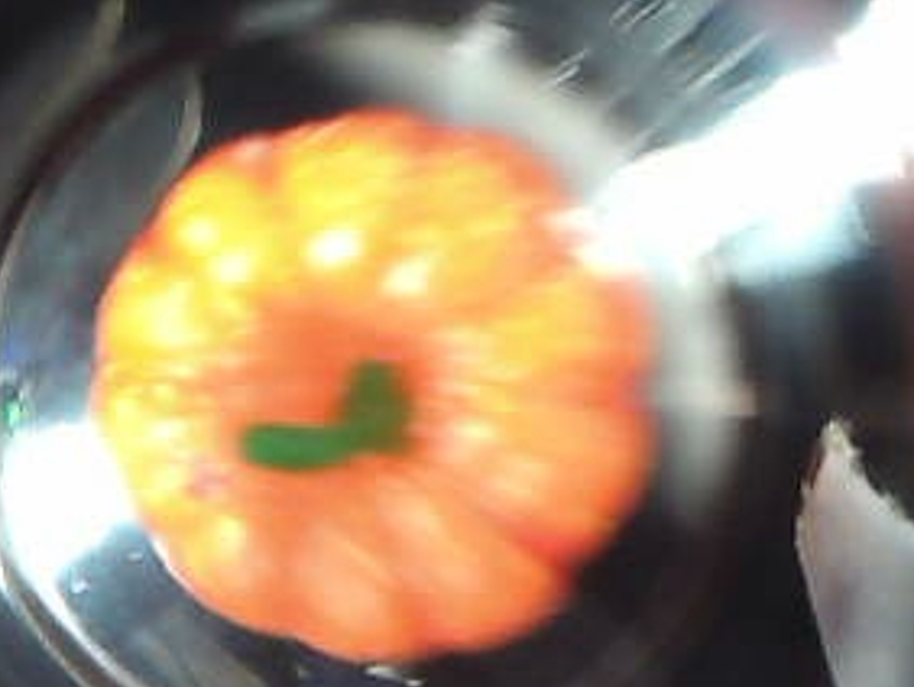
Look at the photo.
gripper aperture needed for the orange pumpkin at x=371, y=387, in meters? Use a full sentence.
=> The breadth of the orange pumpkin at x=371, y=387 is about 0.071 meters.
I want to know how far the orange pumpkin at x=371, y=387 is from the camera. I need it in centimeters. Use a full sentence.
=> The camera sees the orange pumpkin at x=371, y=387 at a depth of 18.6 centimeters.
